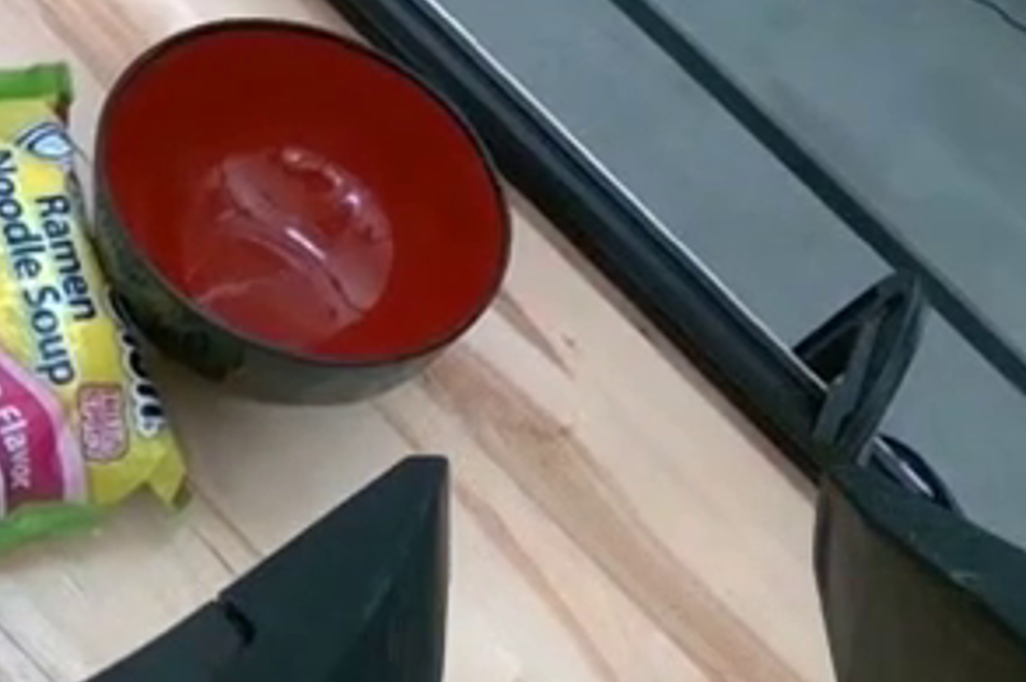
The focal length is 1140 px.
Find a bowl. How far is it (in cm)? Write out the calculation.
Position in the image: (302, 208)
Edge pixels: (96, 211), (505, 211)
Apparent span = 505 - 96 = 409 px
Physical span: about 11.5 cm
Distance from the camera = focal length * physical span / apparent span = 1140 * 11.5 / 409 = 32.1 cm
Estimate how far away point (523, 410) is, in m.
0.39
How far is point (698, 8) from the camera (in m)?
2.20
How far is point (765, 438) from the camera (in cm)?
43.2
